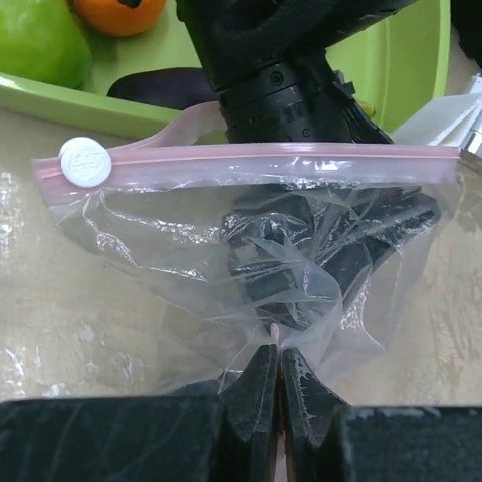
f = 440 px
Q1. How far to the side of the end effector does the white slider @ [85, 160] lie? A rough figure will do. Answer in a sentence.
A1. The lateral shift required before the jaws line up with the white slider @ [85, 160] is 6cm to the left.

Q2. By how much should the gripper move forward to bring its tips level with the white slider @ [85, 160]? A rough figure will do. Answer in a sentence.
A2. In the pointing direction, the distance still to close between the jaws and the white slider @ [85, 160] is 4cm.

